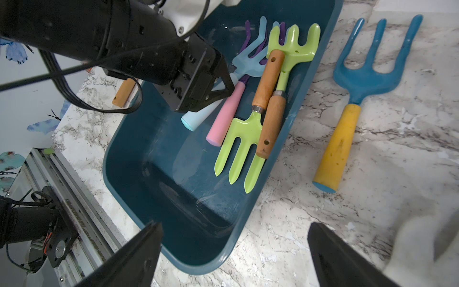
Which direction, left or right, do you sweep the yellow handle seen at (329, 174) to get it closer to the gripper, as the camera sees it?
Options: left | right
Answer:
left
If this image were split down the middle into two tiles, which tile would hold the yellow handle seen at (329, 174), right or left?
Options: left | right
Answer:
right
